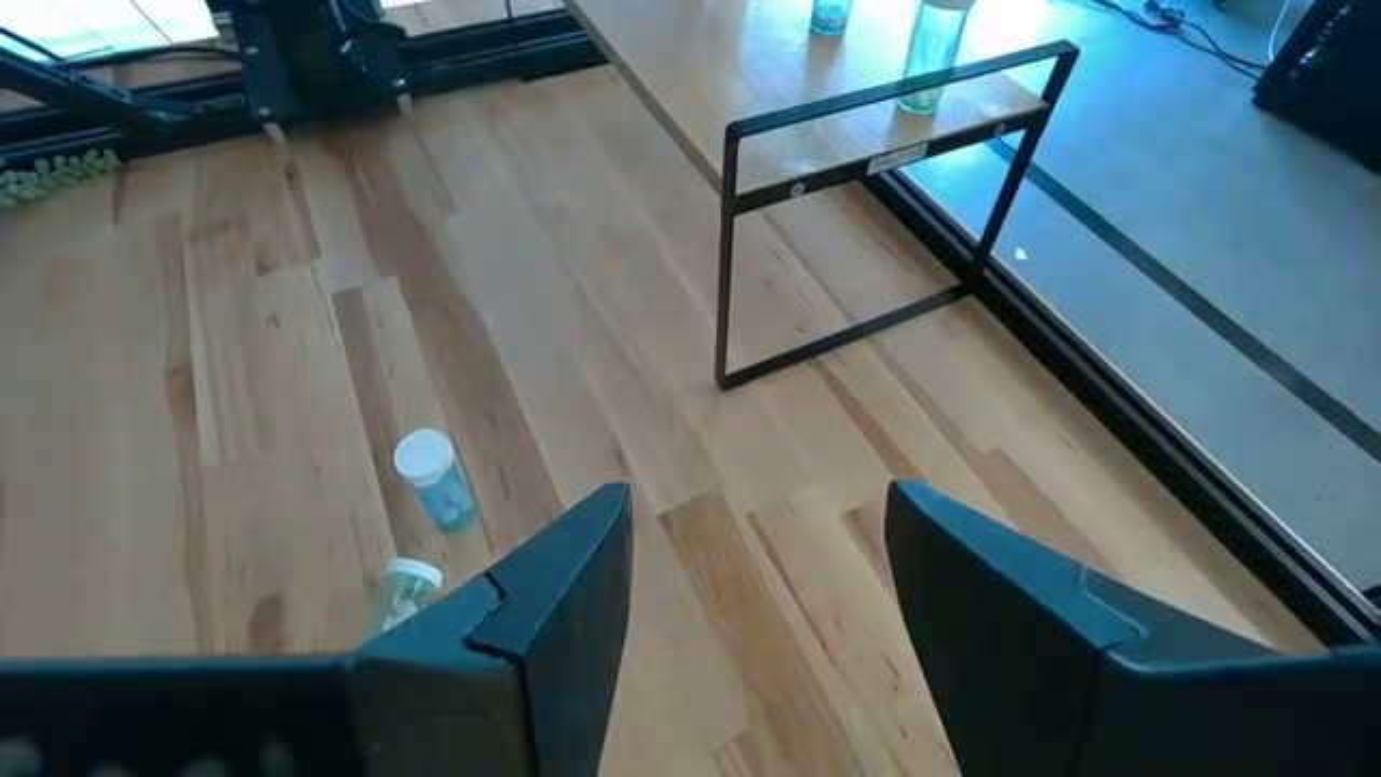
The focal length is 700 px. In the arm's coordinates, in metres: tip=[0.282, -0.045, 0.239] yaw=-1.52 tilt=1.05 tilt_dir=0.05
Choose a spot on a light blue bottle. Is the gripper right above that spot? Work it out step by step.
Light blue bottle: at (424, 454)
Spot straight below the gripper: below the image
Offset right in the image ~ -0.143 m
Offset up in the image ~ 0.130 m
Image right, in the arm's axes = (cos(yaw), sin(yaw)) = (cos(-1.52), sin(-1.52)) = (0.051, -0.999)
Image up, in the arm's axes = (-sin(yaw), cos(yaw)) = (0.999, 0.051)
Move = offset right * image right + offset up * image up = -0.143 * (0.051, -0.999) + 0.130 * (0.999, 0.051) = (0.123, 0.149) m
Goal = tip + move = (0.282, -0.045) + (0.123, 0.149) = (0.405, 0.104) m
Length of the move = sqrt(0.123**2 + 0.149**2) = 0.193 m
Lined up (within 0.02 m)? 0.193 >= 0.02, so no
